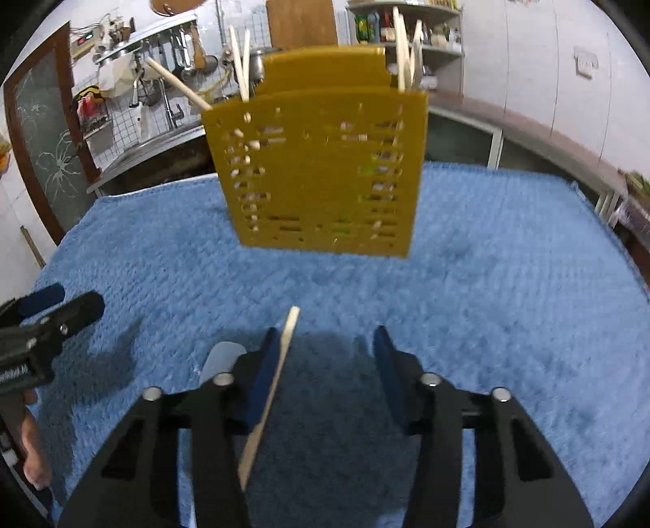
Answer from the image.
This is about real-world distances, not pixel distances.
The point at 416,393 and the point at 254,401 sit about 5 centimeters from each other.
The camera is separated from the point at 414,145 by 13 centimeters.
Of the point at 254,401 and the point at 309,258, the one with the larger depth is the point at 309,258.
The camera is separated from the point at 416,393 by 7 centimeters.
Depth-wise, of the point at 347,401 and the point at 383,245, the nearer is the point at 347,401.
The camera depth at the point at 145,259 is 22 centimeters.
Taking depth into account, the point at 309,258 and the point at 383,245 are 6 centimeters apart.
